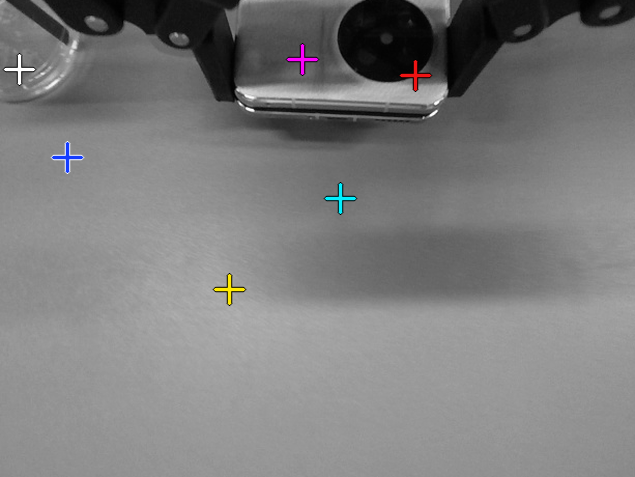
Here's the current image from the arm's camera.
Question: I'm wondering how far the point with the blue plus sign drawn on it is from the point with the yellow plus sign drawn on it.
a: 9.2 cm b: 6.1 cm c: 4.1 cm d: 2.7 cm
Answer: a

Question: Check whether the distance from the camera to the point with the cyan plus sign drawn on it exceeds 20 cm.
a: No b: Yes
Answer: a

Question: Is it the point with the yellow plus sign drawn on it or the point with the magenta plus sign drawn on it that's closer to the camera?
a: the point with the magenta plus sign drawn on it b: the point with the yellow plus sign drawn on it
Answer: a

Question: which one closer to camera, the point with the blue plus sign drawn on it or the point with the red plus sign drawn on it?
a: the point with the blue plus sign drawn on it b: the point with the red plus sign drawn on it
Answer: b

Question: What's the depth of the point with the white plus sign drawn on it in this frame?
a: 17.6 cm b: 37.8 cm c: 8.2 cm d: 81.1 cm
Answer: a

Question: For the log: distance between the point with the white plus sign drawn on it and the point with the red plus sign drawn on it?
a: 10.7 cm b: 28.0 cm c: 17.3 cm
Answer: c

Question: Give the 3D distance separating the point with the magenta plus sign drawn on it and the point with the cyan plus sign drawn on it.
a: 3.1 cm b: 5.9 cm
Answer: b

